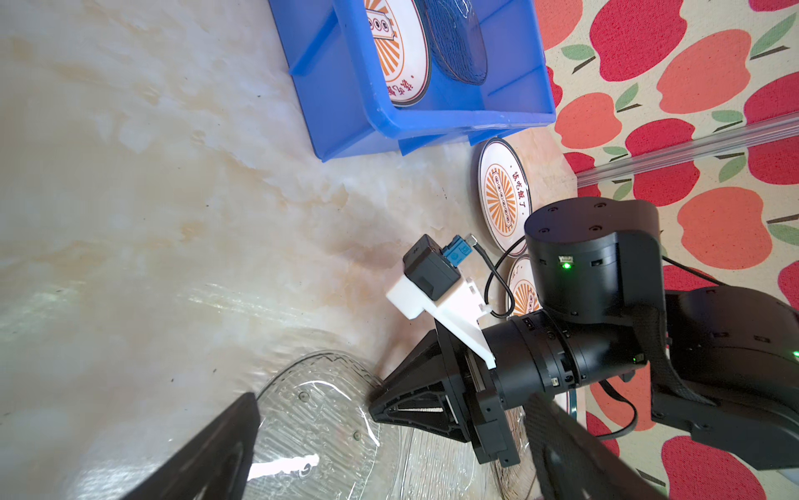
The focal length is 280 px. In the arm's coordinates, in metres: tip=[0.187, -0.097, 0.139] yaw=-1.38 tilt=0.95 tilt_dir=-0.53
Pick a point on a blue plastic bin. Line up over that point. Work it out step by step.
Blue plastic bin: at (356, 123)
Going straight down, the gripper lands at: (259, 355)
Offset right in the picture ≈ 0.028 m
Offset up in the picture ≈ 0.141 m
Picture right, in the arm's axes = (cos(yaw), sin(yaw)) = (cos(-1.38), sin(-1.38)) = (0.190, -0.982)
Picture up, in the arm's axes = (-sin(yaw), cos(yaw)) = (0.982, 0.190)
Move = offset right * picture right + offset up * picture up = 0.028 * (0.190, -0.982) + 0.141 * (0.982, 0.190) = (0.144, -0.001) m
Target = tip + move = (0.187, -0.097) + (0.144, -0.001) = (0.331, -0.098) m
Distance to move = sqrt(0.144^2 + (-0.001)^2) = 0.144 m
Lined up before moving (within 0.02 m)? 0.144 >= 0.02, so no
